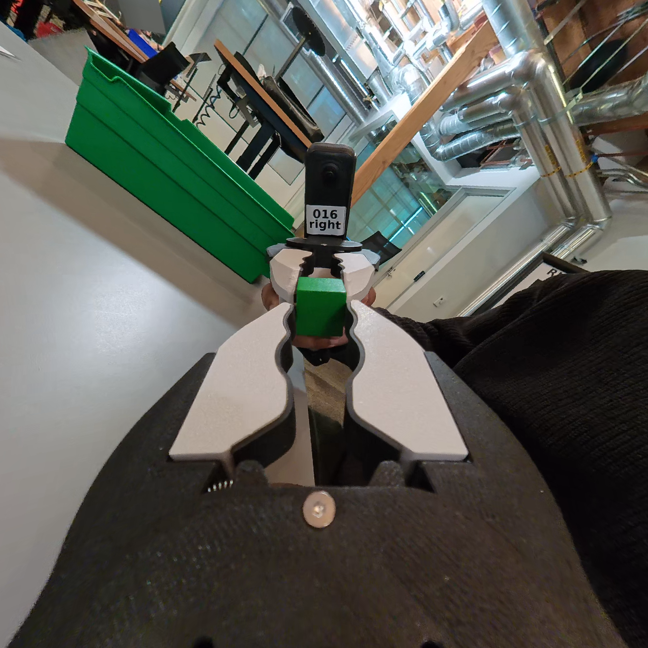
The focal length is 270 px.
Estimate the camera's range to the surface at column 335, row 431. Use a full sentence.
The surface at column 335, row 431 sits 39.6 cm from the camera.
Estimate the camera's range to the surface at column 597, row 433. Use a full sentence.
The surface at column 597, row 433 sits 21.7 cm from the camera.
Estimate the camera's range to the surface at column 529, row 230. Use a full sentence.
The surface at column 529, row 230 sits 293.1 cm from the camera.
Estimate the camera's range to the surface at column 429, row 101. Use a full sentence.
The surface at column 429, row 101 sits 247.6 cm from the camera.
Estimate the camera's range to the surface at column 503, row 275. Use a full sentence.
The surface at column 503, row 275 sits 292.4 cm from the camera.
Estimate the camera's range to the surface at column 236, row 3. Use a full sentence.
The surface at column 236, row 3 sits 493.2 cm from the camera.
